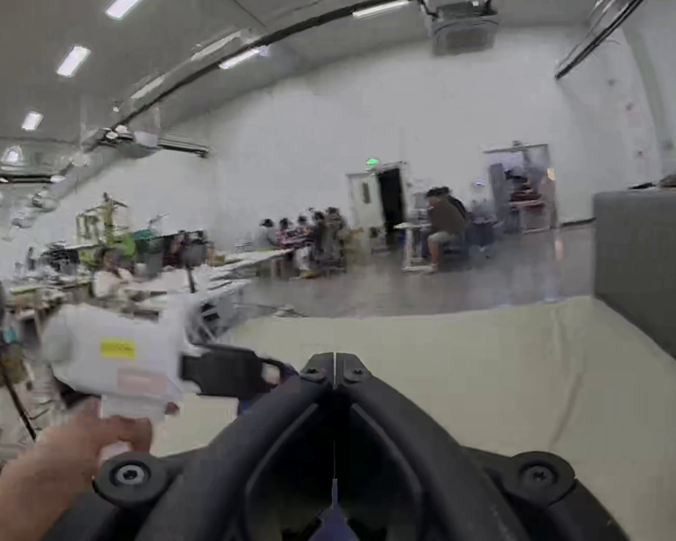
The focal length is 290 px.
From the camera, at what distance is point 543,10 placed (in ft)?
12.627

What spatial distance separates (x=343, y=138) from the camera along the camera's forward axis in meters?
7.145

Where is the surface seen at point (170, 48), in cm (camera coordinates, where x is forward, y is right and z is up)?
(417.4, -347.8, 441.0)

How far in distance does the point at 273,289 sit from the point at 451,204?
3192 mm

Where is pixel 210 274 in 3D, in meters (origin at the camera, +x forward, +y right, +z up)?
(2.245, -1.026, -0.056)

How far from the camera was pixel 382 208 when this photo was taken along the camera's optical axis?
7327 millimetres

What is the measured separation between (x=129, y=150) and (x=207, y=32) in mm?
3255

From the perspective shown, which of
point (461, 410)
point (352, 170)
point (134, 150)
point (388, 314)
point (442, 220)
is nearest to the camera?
point (461, 410)

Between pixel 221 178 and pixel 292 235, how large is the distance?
192.37 inches

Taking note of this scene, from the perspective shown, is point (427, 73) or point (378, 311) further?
point (427, 73)

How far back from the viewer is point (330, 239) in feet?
16.565

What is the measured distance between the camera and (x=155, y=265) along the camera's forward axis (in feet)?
7.961

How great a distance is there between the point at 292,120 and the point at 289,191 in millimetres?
2041

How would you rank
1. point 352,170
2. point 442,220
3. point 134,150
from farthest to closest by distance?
point 352,170 → point 134,150 → point 442,220

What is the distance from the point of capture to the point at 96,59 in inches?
138.39

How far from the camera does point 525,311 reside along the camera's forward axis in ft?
3.984

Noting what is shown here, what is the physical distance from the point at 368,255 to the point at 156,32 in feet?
22.099

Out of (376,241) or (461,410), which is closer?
(461,410)

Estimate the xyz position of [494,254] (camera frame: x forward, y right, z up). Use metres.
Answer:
(4.744, 2.759, 0.208)

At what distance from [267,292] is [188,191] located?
684.0 cm

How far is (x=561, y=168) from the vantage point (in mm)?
5481

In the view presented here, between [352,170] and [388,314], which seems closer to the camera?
[388,314]

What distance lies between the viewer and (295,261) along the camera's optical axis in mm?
5623
